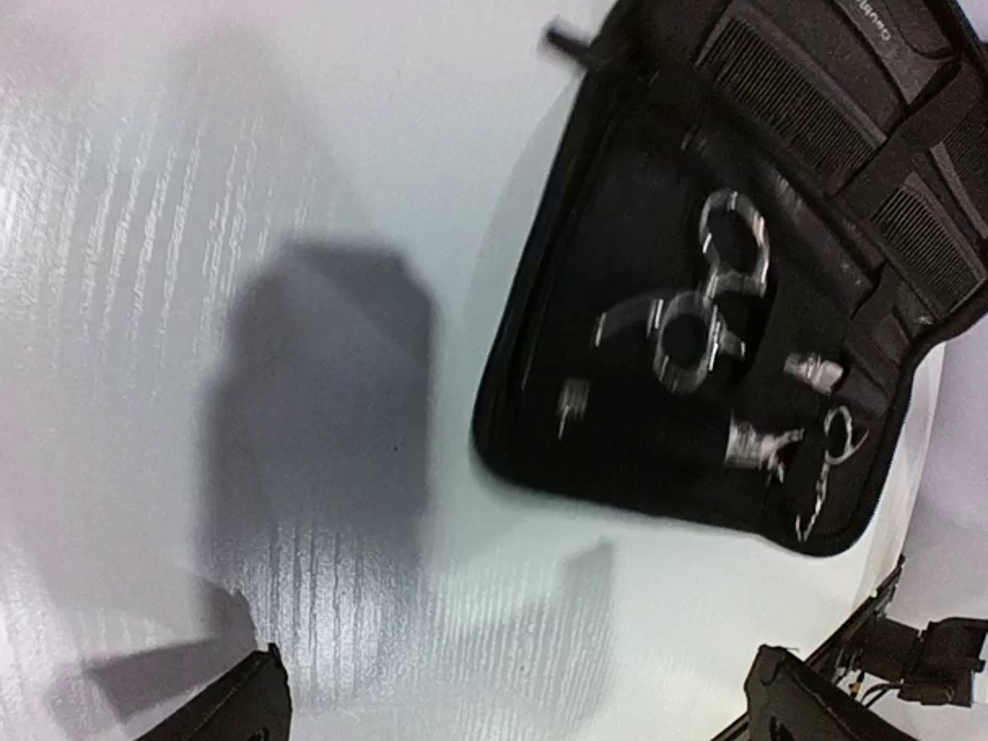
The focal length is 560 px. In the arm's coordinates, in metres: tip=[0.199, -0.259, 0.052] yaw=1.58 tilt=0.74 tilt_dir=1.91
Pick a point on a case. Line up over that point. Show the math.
Case: pixel (788, 202)
Where the gripper would land: (398, 601)
Offset right in the picture ≈ 0.132 m
Offset up in the picture ≈ 0.099 m
Picture right, in the arm's axes = (cos(yaw), sin(yaw)) = (cos(1.58), sin(1.58)) = (-0.009, 1.000)
Picture up, in the arm's axes = (-sin(yaw), cos(yaw)) = (-1.000, -0.009)
Move = offset right · picture right + offset up · picture up = 0.132 · (-0.009, 1.000) + 0.099 · (-1.000, -0.009) = (-0.100, 0.131) m
New position = tip + move = (0.199, -0.259) + (-0.100, 0.131) = (0.099, -0.128) m
Length of the move = √((-0.100)² + 0.131²) = 0.165 m
Lined up to begin with (within 0.02 m)? 0.165 ≥ 0.02, so no
